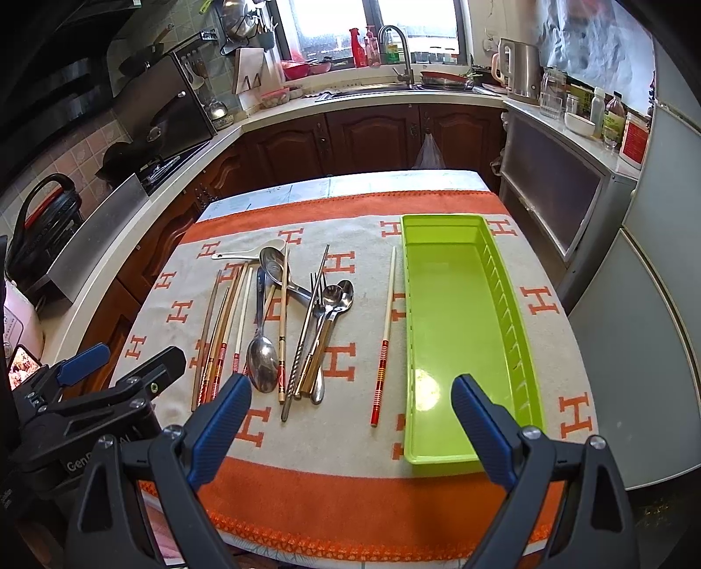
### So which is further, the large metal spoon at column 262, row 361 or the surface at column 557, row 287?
the surface at column 557, row 287

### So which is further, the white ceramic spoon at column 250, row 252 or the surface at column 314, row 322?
the white ceramic spoon at column 250, row 252

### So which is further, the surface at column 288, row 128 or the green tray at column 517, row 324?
the surface at column 288, row 128

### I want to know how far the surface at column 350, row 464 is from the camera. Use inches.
8.2 inches

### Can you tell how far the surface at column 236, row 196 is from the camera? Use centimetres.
59.3 centimetres

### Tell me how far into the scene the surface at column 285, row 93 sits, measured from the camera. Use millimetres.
1004 millimetres

